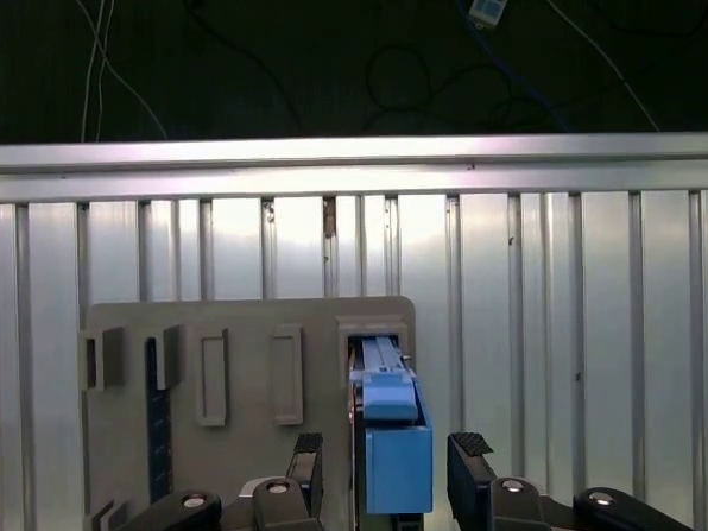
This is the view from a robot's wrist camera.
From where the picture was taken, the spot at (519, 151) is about 12 inches away.
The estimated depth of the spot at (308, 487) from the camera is 5 inches.
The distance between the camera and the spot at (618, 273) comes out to 12 inches.
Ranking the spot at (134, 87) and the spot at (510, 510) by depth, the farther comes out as the spot at (134, 87).
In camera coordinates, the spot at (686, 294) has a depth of 12 inches.
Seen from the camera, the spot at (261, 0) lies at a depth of 44 inches.
